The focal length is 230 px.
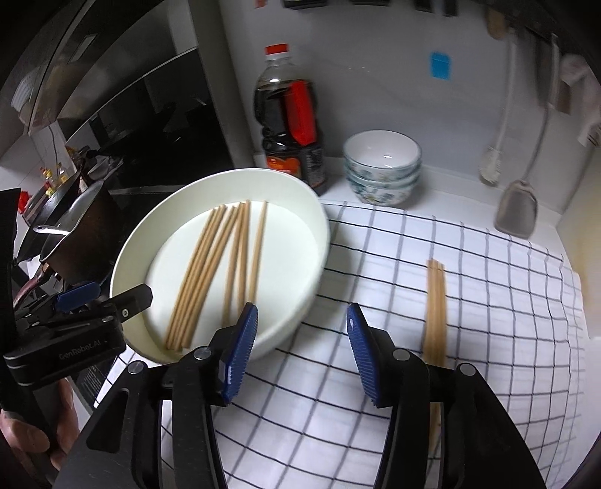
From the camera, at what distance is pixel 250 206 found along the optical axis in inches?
13.90

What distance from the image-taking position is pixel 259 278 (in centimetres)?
27.2

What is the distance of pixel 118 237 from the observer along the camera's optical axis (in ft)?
0.99

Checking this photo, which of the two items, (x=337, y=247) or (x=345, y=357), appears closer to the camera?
(x=345, y=357)

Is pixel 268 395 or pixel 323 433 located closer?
pixel 323 433

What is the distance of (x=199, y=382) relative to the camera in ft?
0.20

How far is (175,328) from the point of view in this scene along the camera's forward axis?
0.24 meters

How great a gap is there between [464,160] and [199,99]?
47.1 centimetres

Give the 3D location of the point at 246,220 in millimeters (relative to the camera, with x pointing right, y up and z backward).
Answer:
(-81, 53, -331)

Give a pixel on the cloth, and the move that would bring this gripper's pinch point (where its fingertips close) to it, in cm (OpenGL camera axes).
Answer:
(488, 301), offset (24.7, -2.3, -9.9)

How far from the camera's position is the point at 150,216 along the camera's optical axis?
0.986ft

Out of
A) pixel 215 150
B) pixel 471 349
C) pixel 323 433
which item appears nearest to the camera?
pixel 323 433

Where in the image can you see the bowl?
(316,245)

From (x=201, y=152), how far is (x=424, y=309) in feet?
1.49

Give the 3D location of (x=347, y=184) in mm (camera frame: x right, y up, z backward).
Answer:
(84, 133, -405)

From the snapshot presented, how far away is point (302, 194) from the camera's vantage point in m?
0.29

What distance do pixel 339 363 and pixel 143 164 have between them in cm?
61.9

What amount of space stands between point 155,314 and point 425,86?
0.51m

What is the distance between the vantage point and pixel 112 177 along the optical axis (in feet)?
2.43
